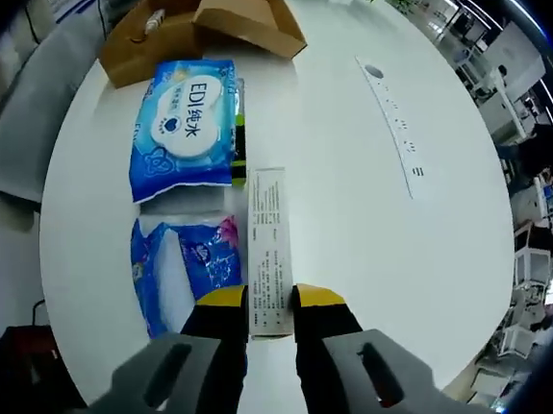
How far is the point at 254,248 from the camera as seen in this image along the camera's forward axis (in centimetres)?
12.6

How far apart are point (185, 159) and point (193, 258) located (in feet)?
0.289

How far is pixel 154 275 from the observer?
12.5 cm

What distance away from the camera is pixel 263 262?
0.400 feet

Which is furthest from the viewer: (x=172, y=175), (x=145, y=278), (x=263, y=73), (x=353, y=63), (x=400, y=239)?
(x=353, y=63)

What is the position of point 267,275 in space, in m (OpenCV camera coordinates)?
(-0.005, 0.041, 0.118)

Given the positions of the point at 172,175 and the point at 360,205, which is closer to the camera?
the point at 172,175

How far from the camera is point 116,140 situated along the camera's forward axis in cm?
19.4

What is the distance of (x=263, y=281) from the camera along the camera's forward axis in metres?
0.116

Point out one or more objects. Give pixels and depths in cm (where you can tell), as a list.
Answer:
- white power strip [391,129]: 26.0 cm
- shoe box [203,13]
- blue wipes pack [186,124]: 17.1 cm
- grey chair [20,114]
- long white printed packet [268,244]: 12.7 cm

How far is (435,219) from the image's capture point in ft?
0.780

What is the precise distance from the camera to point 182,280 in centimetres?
12.7

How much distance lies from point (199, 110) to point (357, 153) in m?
0.192

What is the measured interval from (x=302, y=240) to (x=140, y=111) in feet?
0.755

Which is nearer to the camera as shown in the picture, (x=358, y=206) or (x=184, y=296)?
(x=184, y=296)

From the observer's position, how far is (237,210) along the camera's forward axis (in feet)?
0.657

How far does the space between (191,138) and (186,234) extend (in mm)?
90

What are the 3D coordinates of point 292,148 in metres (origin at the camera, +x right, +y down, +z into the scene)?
(0.019, -0.067, 0.225)
